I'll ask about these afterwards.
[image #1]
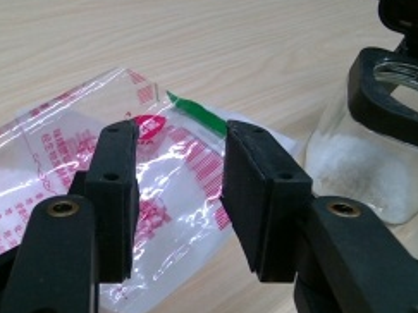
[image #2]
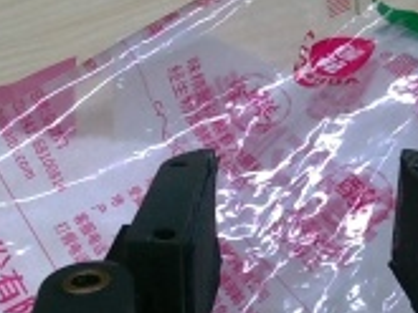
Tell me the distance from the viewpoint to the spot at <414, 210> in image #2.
The camera depth at the spot at <414, 210> in image #2 is 3.8 inches.

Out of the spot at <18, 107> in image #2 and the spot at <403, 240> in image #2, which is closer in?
Between the spot at <403, 240> in image #2 and the spot at <18, 107> in image #2, the nearer to the camera turns out to be the spot at <403, 240> in image #2.

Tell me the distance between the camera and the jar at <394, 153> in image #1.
The jar at <394, 153> in image #1 appears at a camera distance of 8.8 inches.

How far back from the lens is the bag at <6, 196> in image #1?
The camera is separated from the bag at <6, 196> in image #1 by 6.4 inches.

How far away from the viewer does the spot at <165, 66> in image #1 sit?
Relative to the camera, the spot at <165, 66> in image #1 sits at a depth of 13.2 inches.

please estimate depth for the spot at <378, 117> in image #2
The z-distance from the camera to the spot at <378, 117> in image #2 is 6.1 inches.

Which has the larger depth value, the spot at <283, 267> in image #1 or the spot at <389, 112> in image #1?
Of the spot at <283, 267> in image #1 and the spot at <389, 112> in image #1, the more remote from the camera is the spot at <389, 112> in image #1.

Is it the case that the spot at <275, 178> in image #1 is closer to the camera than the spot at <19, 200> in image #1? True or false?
True

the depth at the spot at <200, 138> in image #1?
The estimated depth of the spot at <200, 138> in image #1 from the camera is 7.7 inches.

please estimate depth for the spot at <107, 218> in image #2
The distance between the lens and the spot at <107, 218> in image #2 is 5.8 inches.

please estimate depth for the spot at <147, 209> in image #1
The camera is separated from the spot at <147, 209> in image #1 by 6.9 inches.

